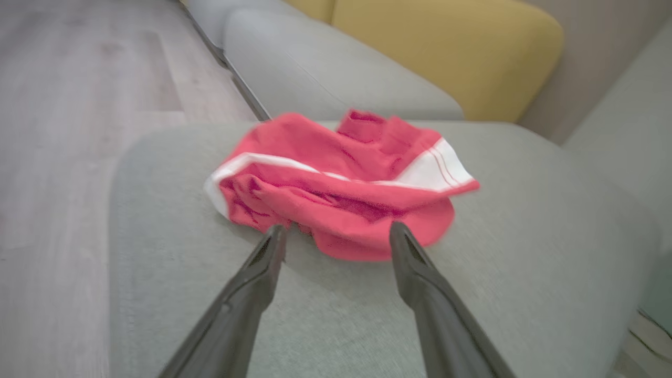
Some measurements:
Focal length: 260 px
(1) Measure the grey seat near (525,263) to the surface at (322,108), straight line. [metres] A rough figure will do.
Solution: around 0.54 metres
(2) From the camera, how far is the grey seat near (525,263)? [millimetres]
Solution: around 324 millimetres
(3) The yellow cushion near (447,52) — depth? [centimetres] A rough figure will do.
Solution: around 95 centimetres
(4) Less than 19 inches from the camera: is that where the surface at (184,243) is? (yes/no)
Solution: yes
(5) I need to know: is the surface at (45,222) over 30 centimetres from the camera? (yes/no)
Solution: yes
